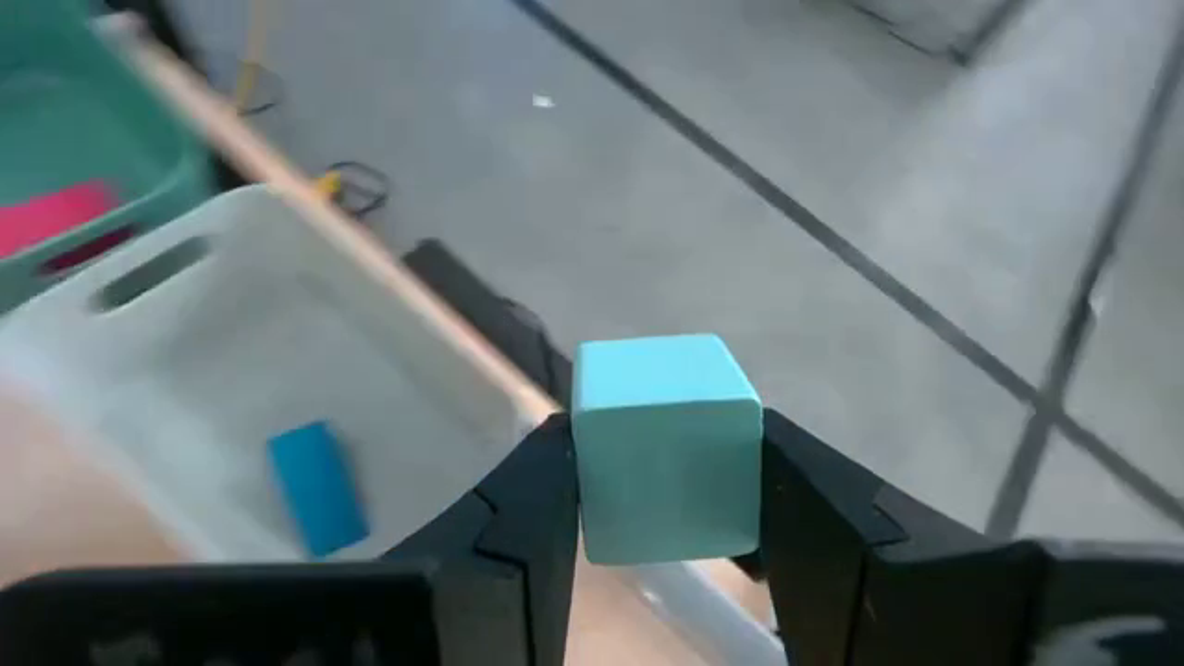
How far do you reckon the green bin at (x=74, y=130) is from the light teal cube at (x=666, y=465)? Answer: 0.467 meters
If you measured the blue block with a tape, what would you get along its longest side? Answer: 0.066 meters
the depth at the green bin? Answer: 0.374 meters
